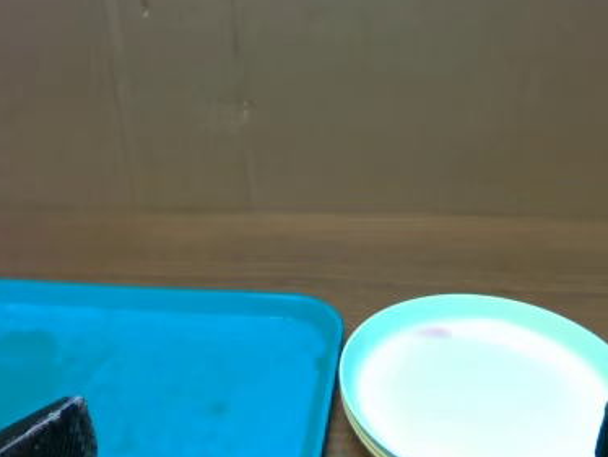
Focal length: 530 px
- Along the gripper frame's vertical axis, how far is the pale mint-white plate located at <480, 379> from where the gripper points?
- Down 0.172 metres.
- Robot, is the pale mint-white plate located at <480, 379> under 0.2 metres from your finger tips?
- No.
